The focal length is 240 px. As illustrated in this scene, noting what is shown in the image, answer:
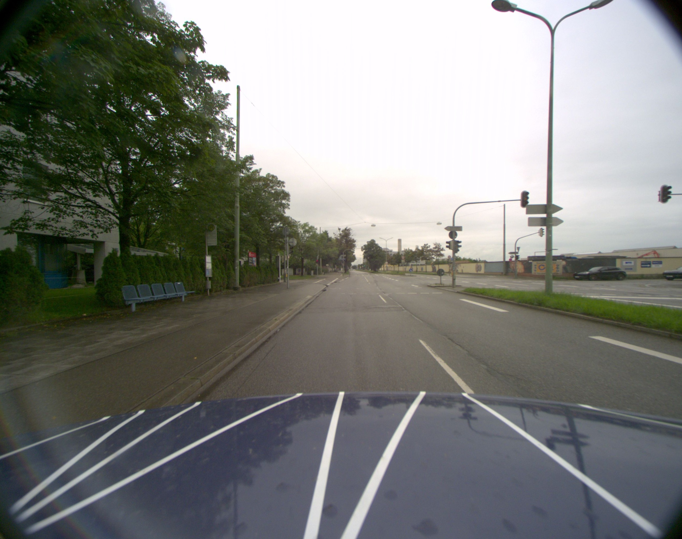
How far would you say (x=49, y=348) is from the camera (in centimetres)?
464

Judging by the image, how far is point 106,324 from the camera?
6419 millimetres

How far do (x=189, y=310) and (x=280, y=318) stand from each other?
3.60m

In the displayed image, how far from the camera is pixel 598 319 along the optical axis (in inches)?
235

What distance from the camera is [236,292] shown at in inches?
562

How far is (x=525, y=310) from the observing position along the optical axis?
824cm

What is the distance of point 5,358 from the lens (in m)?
4.08

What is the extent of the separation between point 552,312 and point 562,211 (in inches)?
151

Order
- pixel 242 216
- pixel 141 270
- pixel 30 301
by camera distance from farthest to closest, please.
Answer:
pixel 242 216, pixel 141 270, pixel 30 301

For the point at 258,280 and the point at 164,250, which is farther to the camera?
the point at 164,250

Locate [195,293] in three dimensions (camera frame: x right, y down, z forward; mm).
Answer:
(-6578, 931, 10693)

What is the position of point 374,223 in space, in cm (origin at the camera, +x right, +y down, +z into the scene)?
(517, -780, 3857)

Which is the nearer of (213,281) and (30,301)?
(30,301)

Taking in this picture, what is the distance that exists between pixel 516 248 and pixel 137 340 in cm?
3929

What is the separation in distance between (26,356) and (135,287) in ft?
12.3

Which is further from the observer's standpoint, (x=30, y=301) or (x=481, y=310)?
(x=481, y=310)

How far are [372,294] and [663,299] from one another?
43.0ft

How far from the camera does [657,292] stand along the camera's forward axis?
47.0 ft

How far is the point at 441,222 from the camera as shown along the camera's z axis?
3813 centimetres

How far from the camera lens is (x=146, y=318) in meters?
7.21

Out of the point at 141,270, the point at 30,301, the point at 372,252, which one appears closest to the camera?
the point at 30,301

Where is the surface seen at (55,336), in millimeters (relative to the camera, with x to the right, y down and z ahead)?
(-6223, 1394, 5203)

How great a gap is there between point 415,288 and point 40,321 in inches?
682
